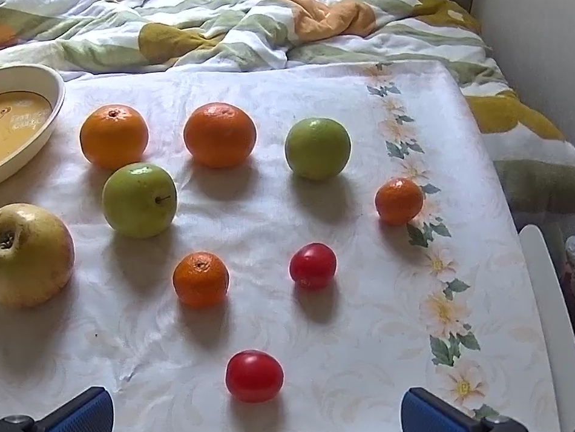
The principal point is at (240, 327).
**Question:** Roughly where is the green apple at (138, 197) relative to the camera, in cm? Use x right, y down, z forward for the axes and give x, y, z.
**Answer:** -7.6, -5.7, 29.0

